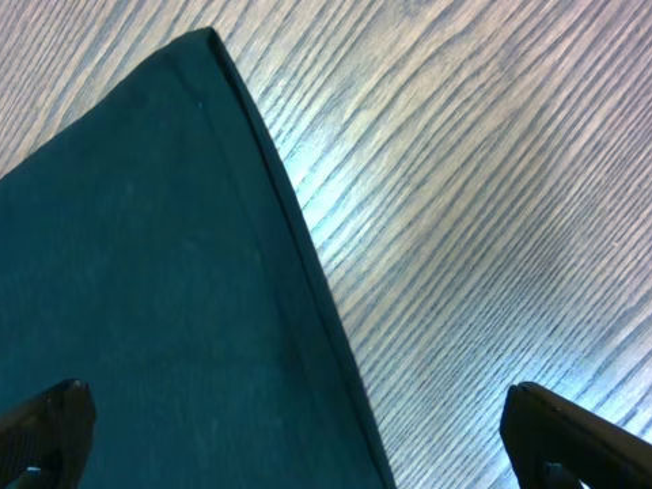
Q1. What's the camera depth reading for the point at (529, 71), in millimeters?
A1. 200

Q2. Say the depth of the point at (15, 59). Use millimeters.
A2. 221

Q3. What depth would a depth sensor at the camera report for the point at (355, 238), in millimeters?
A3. 210

